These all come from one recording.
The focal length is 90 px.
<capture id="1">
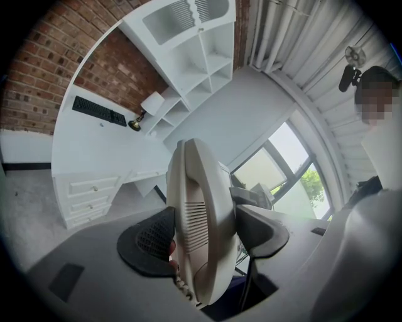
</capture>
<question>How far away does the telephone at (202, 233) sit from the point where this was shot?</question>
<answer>10 centimeters</answer>
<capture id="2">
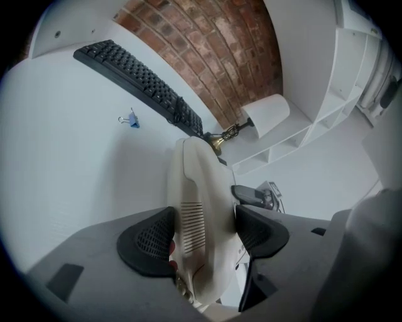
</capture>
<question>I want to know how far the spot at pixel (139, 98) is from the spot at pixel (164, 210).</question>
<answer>23 centimeters</answer>
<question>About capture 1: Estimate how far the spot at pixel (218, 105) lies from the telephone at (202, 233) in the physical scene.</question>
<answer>147 centimeters</answer>
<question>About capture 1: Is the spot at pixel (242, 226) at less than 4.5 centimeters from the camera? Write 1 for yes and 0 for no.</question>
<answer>0</answer>
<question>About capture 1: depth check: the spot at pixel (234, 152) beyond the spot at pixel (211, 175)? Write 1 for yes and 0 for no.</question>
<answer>1</answer>
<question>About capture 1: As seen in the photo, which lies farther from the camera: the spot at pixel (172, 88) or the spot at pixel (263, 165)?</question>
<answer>the spot at pixel (263, 165)</answer>
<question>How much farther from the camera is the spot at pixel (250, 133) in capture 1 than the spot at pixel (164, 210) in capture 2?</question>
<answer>112 centimeters</answer>
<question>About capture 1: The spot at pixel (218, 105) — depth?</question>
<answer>125 centimeters</answer>
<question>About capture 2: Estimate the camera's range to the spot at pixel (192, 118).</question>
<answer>32 centimeters</answer>
